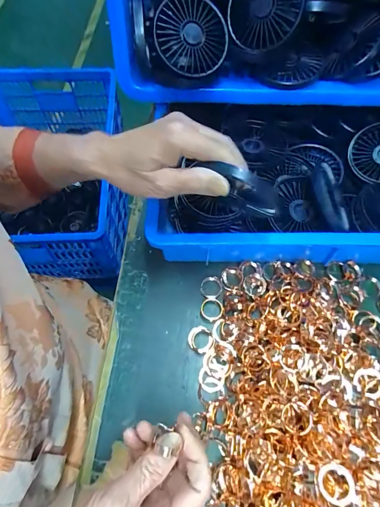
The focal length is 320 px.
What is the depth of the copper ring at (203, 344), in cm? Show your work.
Opposite edges: (207, 329), (191, 350)
True size: about 3.0 cm
Size in the image = sqrt((207 - 191)^2 + (350 - 329)^2) = 26 px
Depth = focal length * true size / size in the image = 320 * 3.0 / 26 = 36.9 cm
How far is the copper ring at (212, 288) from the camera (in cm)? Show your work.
Opposite edges: (210, 276), (210, 298)
True size: about 2.7 cm
Size in the image = 298 - 276 = 22 px
Depth = focal length * true size / size in the image = 320 * 2.7 / 22 = 39.3 cm
